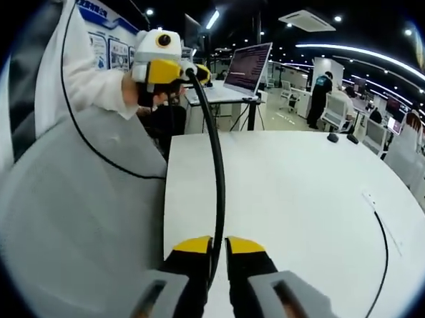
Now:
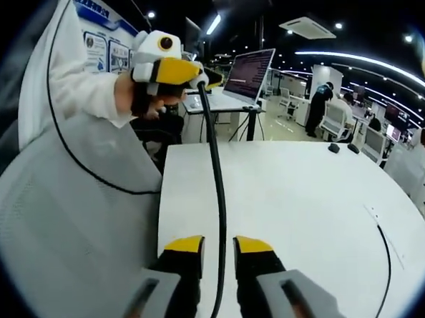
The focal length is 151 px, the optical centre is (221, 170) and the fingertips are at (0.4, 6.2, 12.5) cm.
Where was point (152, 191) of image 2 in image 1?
[158, 176]
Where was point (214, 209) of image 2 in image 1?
[215, 194]
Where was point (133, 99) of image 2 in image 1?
[138, 94]
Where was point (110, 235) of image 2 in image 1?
[120, 215]
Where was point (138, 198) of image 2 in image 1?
[145, 182]
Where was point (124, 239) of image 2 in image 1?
[133, 220]
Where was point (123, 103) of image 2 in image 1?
[130, 97]
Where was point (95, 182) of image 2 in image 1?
[107, 167]
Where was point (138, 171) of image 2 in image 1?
[145, 158]
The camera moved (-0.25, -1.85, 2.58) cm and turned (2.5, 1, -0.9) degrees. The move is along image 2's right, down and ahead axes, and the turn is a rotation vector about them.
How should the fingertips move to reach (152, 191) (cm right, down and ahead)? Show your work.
Same point in image 1: (158, 176)
Lens distortion: small
Without the rotation = (158, 176) rotated by (-2.5, -1, 0.9) degrees = (155, 182)
Shift in y = 182 - 191 = -9 px, too small to triangulate
Estimated depth ≈ 33.1 cm
Right of the camera ≈ -16.5 cm
Down from the camera ≈ 5.1 cm
From the fingertips = (right, down, depth) - fingertips = (-16.5, 5.1, 33.1) - (0.4, 6.2, 12.5) = (-16.9, -1.1, 20.6) cm
Would the fingertips close on that exact spot? no
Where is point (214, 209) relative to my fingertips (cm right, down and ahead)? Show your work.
Same point in image 1: (215, 194)
Lens distortion: small
Without the rotation = (215, 194) rotated by (-2.5, -1, 0.9) degrees = (212, 201)
Shift in y = 201 - 209 = -8 px, too small to triangulate
Estimated depth ≈ 31.3 cm
Right of the camera = (x - centre x) · depth / focal length = (214 - 221) · 31.3 / 151 = -1.5 cm
Down from the camera = (y - centre y) · depth / focal length = (209 - 170) · 31.3 / 151 = 8.1 cm
From the fingertips = (right, down, depth) - fingertips = (-1.5, 8.1, 31.3) - (0.4, 6.2, 12.5) = (-1.9, 1.9, 18.8) cm
Would the fingertips close on that exact spot? no
